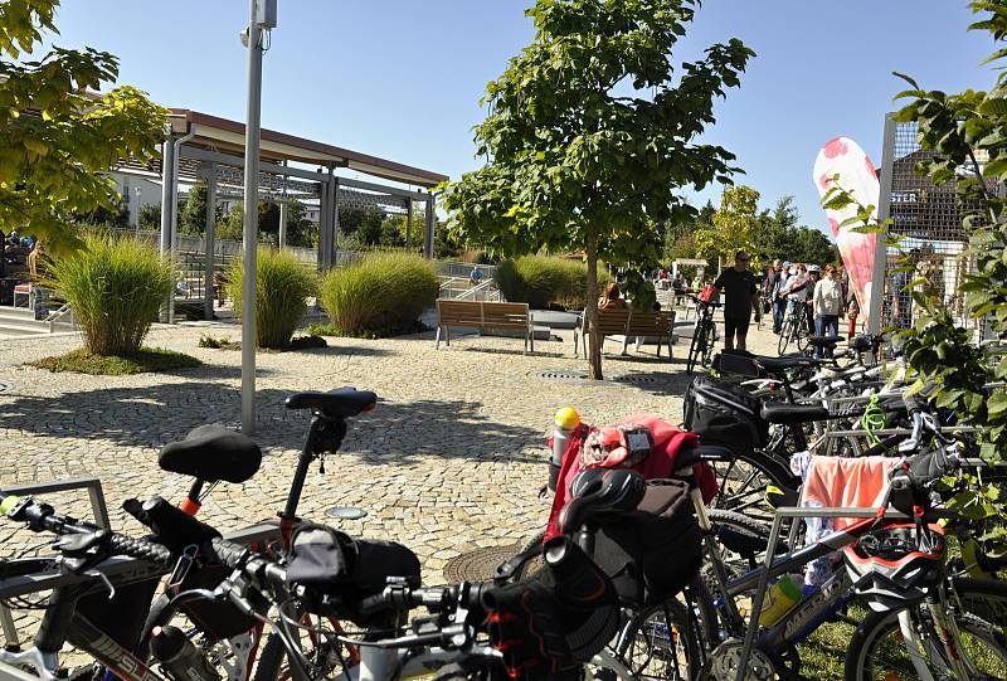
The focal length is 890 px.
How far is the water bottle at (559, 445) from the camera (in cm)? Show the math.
Edges: (565, 406), (552, 492)
Physical size ≈ 31.3 cm
Size in pixels = √((565 − 552)² + (492 − 406)²) = 87 px
Distance = focal length × physical size / size in pixels = 890 × 31.3 / 87 = 320.2 cm
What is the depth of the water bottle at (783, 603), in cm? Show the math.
Edges: (759, 620), (803, 580)
Physical size ≈ 19.8 cm
Size in pixels = √((803 − 759)² + (620 − 580)²) = 59 px
Distance = focal length × physical size / size in pixels = 890 × 19.8 / 59 = 298.7 cm
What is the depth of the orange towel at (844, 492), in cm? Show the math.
Edges: (801, 492), (886, 492)
Physical size ≈ 30.2 cm
Size in pixels = 886 − 801 = 85 px
Distance = focal length × physical size / size in pixels = 890 × 30.2 / 85 = 316.2 cm
